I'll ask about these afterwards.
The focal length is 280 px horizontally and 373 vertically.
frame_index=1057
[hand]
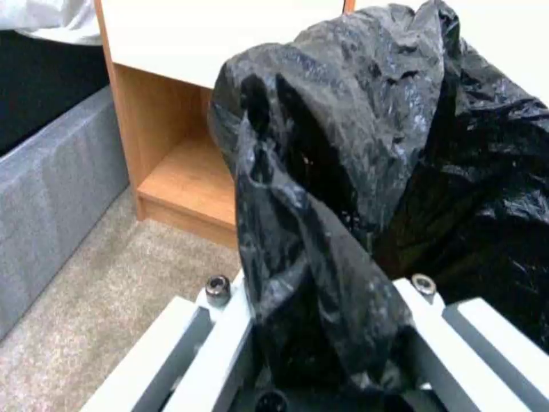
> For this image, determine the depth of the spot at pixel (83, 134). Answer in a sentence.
It's about 53.8 centimeters away.
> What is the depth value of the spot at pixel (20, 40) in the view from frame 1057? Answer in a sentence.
The camera is 42.5 centimeters from the spot at pixel (20, 40) in the view from frame 1057.
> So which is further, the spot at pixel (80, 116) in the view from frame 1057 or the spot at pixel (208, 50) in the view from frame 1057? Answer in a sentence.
The spot at pixel (80, 116) in the view from frame 1057 is further.
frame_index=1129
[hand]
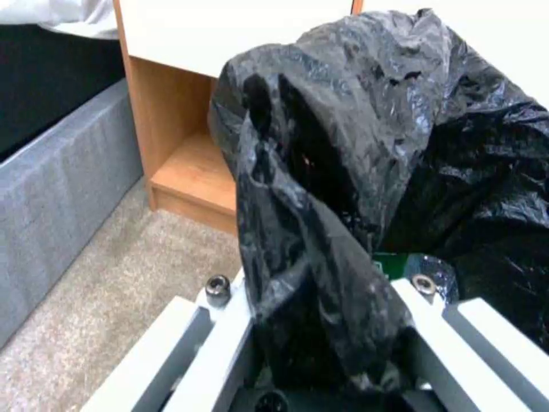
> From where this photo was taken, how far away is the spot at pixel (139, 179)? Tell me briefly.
Approximately 71.1 centimeters.
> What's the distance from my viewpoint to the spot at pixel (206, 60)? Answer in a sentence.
I'd estimate 44.6 centimeters.
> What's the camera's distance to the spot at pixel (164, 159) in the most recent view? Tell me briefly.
64.9 centimeters, roughly.
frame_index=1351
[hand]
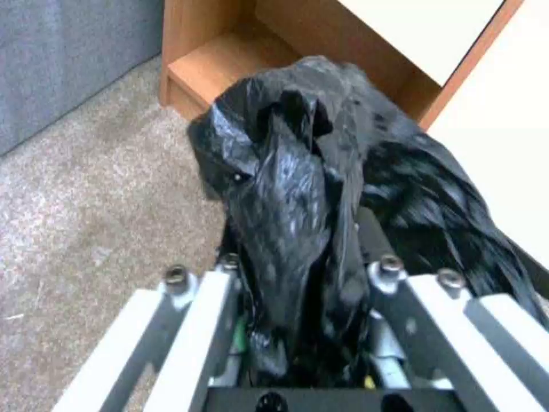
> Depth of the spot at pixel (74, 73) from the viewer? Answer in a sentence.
Its depth is about 41.6 centimeters.
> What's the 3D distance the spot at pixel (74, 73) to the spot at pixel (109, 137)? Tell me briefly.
Somewhere around 8.2 centimeters.
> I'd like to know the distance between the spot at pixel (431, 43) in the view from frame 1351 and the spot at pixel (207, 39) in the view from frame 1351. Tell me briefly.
About 40.2 centimeters apart.
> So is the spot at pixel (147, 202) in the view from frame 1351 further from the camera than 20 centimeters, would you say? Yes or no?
yes
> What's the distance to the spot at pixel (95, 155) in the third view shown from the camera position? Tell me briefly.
42.9 centimeters.
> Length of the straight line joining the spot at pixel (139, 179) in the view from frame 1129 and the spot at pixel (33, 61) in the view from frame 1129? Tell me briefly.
About 29.8 centimeters apart.
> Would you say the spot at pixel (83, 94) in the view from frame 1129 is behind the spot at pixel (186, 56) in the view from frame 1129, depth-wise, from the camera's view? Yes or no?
yes
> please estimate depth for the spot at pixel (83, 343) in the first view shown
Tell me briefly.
Depth: 46.2 centimeters.
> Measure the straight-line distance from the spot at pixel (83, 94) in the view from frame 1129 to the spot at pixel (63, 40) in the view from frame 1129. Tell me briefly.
Roughly 8.4 centimeters in a straight line.
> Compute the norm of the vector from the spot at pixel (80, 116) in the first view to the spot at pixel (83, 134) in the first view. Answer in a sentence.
It's about 3.0 centimeters.
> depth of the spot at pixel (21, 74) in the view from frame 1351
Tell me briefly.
34.8 centimeters or so.
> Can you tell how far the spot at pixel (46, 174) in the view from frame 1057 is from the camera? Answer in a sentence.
Its depth is about 47.4 centimeters.
